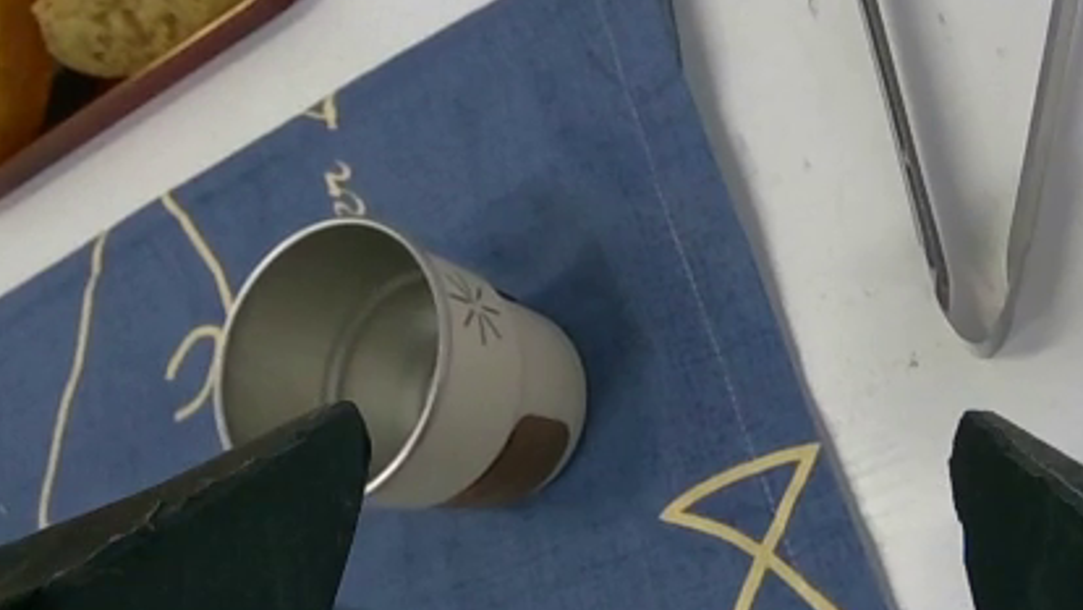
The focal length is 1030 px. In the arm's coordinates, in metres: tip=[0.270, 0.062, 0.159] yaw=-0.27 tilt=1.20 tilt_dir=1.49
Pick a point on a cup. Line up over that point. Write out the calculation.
Cup: pixel (469, 391)
Where the gripper would land: (921, 513)
Error right in the image ≈ -0.096 m
Error up in the image ≈ 0.028 m
Image right, in the arm's axes = (cos(yaw), sin(yaw)) = (cos(-0.27), sin(-0.27)) = (0.964, -0.267)
Image up, in the arm's axes = (-sin(yaw), cos(yaw)) = (0.267, 0.964)
Move = error right * image right + error up * image up = -0.096 * (0.964, -0.267) + 0.028 * (0.267, 0.964) = (-0.085, 0.053) m
Target = tip + move = (0.270, 0.062) + (-0.085, 0.053) = (0.185, 0.115) m
Distance to move = sqrt((-0.085)^2 + 0.053^2) = 0.100 m
Lined up before the move (within 0.02 m)? 0.100 >= 0.02, so no
